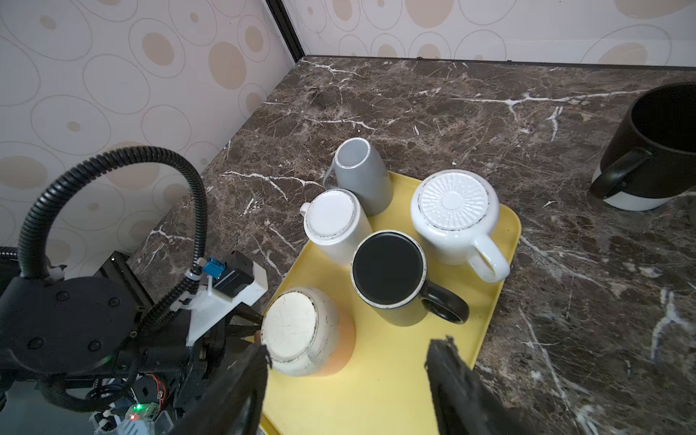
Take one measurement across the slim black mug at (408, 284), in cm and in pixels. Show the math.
True span ≈ 6.1 cm
Endpoints: (376, 311), (426, 270)
Apparent span = √((426 - 376)² + (311 - 270)²) = 65 px
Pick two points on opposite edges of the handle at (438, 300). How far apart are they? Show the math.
True span ≈ 4.8 cm
Endpoints: (421, 292), (468, 315)
Apparent span = √((468 - 421)² + (315 - 292)²) = 52 px
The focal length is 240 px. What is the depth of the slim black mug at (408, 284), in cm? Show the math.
Distance = focal length · true span / apparent span = 240 · 6.1 / 65 = 22.5 cm
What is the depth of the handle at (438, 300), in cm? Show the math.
Distance = focal length · true span / apparent span = 240 · 4.8 / 52 = 22.2 cm
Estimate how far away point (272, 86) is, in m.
0.780
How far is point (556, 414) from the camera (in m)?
0.232
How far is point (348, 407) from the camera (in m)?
0.287
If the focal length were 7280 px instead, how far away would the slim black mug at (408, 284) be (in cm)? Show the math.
Distance = focal length · true span / apparent span = 7280 · 6.1 / 65 = 683.2 cm
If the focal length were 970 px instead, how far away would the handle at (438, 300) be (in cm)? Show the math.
Distance = focal length · true span / apparent span = 970 · 4.8 / 52 = 89.5 cm
